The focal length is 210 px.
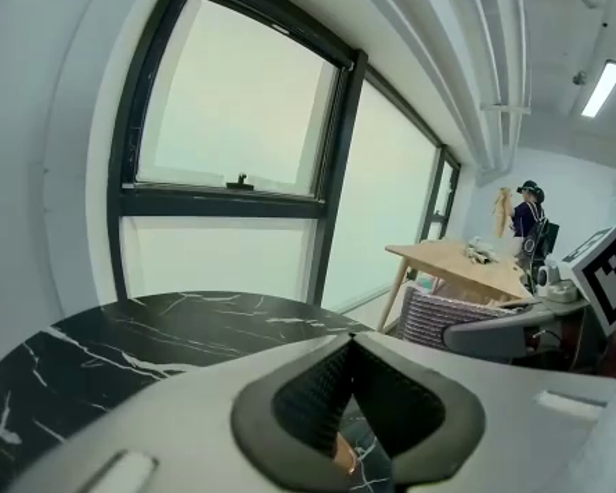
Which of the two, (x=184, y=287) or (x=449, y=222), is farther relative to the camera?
(x=449, y=222)

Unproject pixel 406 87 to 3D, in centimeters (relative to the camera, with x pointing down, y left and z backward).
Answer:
(-106.8, -61.5, -106.8)

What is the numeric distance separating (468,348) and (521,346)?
47mm

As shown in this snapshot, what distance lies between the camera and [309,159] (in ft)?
3.36

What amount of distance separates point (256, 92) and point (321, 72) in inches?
14.95

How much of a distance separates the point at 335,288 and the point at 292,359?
1.46 metres

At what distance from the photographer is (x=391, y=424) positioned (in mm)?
72

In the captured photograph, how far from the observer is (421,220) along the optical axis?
219.4cm

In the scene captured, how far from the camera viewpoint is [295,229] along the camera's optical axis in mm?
1099

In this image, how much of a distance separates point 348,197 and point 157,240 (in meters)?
1.02

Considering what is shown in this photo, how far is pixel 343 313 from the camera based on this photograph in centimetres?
164.4

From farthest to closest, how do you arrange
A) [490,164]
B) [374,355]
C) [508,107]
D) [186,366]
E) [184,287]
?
[490,164] > [508,107] > [184,287] > [186,366] > [374,355]

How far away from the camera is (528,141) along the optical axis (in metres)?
2.10

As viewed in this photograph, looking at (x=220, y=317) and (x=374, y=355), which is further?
(x=220, y=317)

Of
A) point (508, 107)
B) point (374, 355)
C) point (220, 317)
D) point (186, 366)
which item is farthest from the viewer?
point (508, 107)

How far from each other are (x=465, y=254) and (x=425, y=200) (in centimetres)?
111.8

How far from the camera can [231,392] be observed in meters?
0.06

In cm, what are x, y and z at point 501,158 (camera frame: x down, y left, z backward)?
(-132.4, -286.1, -214.0)

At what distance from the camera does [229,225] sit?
2.865 feet

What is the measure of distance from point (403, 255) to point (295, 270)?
24.03 inches

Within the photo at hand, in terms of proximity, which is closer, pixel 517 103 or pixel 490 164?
pixel 517 103

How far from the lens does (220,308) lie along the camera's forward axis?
1.537 ft

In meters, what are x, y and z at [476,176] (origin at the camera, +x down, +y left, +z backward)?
(-1.059, -2.523, -2.409)
